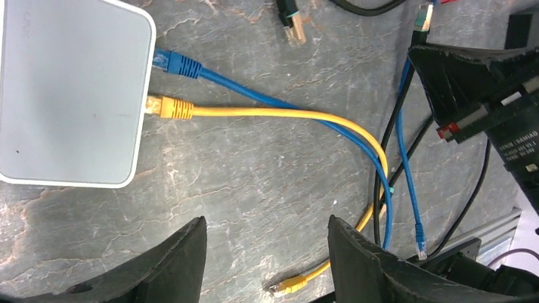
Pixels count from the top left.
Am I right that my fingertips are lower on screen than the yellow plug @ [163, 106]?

Yes.

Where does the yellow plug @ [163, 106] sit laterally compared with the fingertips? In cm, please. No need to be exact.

Estimate: 7 centimeters left.

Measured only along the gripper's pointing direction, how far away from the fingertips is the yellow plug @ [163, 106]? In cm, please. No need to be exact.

Roughly 9 centimeters ahead of the tips.

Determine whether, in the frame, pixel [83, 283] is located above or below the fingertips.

Pixel [83, 283] appears below the fingertips in the frame.

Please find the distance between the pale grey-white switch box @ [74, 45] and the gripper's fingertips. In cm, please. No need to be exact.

The fingertips are 13 centimeters from the pale grey-white switch box.

